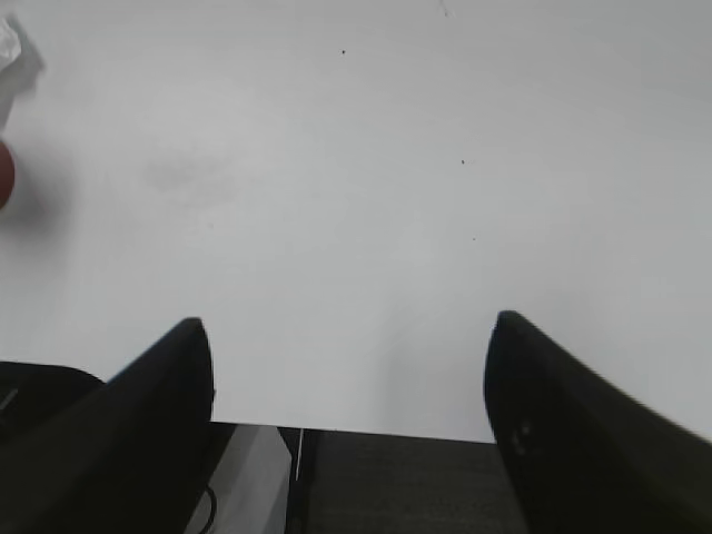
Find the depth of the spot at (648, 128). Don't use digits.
Thirty centimetres.
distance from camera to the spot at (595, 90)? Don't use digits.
Thirty centimetres.
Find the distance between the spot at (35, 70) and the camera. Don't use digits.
Thirty-one centimetres.
